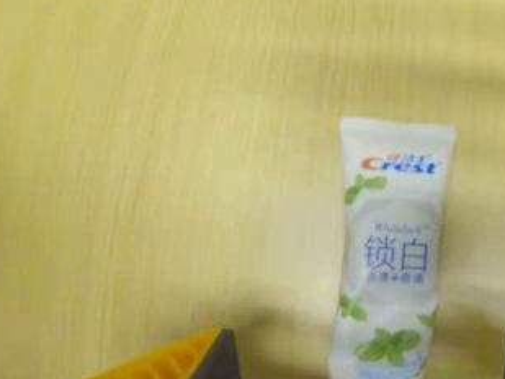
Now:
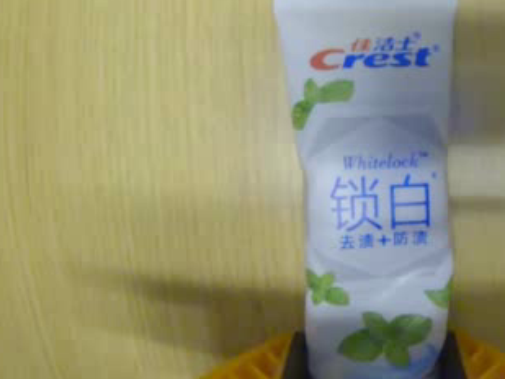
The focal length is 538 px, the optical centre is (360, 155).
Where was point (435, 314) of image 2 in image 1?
[423, 331]
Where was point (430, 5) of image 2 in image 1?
[440, 137]
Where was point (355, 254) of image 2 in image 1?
[375, 285]
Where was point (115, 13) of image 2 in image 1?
[228, 112]
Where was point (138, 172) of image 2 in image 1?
[223, 222]
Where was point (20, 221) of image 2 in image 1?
[117, 243]
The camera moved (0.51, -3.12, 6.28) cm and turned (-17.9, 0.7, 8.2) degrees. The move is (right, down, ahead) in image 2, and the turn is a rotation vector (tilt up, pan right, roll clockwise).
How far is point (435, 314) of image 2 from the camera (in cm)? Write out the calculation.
In image 1: (423, 331)
Lens distortion: too large to triangulate
Estimated depth ≈ 12.1 cm
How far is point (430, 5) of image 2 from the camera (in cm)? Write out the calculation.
In image 1: (440, 137)
Lens distortion: too large to triangulate
Estimated depth ≈ 11.6 cm
